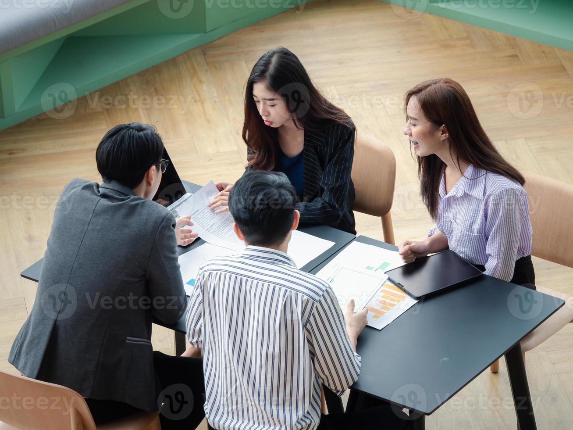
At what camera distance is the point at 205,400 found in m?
2.23

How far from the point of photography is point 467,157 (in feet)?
7.89

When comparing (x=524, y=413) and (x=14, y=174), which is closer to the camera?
(x=524, y=413)

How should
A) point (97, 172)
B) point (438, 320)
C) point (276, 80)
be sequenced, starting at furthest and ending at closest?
point (97, 172) → point (276, 80) → point (438, 320)

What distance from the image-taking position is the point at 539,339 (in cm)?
244

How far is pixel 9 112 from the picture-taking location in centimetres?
443

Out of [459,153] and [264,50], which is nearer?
[459,153]

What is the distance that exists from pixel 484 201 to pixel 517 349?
1.58 feet

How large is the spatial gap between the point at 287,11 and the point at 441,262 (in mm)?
3693

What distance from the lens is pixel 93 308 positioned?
1.99 m

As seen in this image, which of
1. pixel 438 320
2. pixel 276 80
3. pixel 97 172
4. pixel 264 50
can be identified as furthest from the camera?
pixel 264 50

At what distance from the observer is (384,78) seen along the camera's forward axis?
4844 mm

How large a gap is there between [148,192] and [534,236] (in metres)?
1.40

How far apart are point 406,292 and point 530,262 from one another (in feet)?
1.86

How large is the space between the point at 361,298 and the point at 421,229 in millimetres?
1599

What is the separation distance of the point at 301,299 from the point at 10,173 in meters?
2.94

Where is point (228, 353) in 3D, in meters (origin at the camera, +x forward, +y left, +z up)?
(1.81, 0.15, -0.35)

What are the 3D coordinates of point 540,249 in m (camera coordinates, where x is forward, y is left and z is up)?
(2.64, -0.93, -0.12)

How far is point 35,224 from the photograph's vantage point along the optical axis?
12.5 feet

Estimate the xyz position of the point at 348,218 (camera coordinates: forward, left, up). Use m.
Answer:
(2.83, -0.24, -0.01)

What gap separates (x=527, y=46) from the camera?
5.09 meters

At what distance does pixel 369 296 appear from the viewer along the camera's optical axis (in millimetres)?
2211

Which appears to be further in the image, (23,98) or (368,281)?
(23,98)
